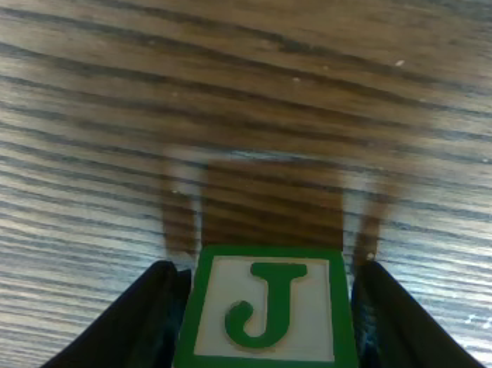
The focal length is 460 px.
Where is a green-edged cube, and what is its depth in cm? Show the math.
Pixel: (267, 327)
Edge pixels: (187, 309), (349, 313)
Apparent size = sqrt((349 - 187)^2 + (313 - 309)^2) = 162 px
Real size ≈ 2.9 cm
Depth = focal length * real size / apparent size = 460 * 2.9 / 162 = 8.2 cm
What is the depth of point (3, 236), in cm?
10.1
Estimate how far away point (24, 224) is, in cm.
9.9
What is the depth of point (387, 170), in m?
0.09
